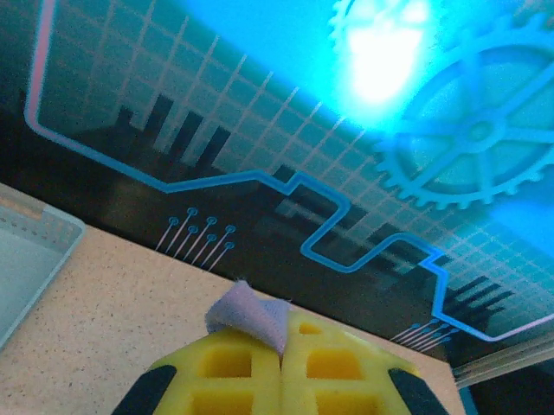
Estimate depth: point (409, 177).
Options: 31.7 cm | 12.1 cm | 19.6 cm | 51.5 cm
51.5 cm
What's the range from the camera to point (142, 230)?
Options: 60.5 cm | 230.1 cm | 31.0 cm | 117.9 cm
60.5 cm
Looking at this photo, what's the depth of point (212, 335)?
Options: 7.5 cm | 3.7 cm
7.5 cm
Which one is closer up, point (474, 277) or point (533, 185)?
Options: point (474, 277) | point (533, 185)
point (533, 185)
Okay, point (48, 116) versus point (280, 234): which one's closer to the camera?
Options: point (48, 116) | point (280, 234)
point (48, 116)
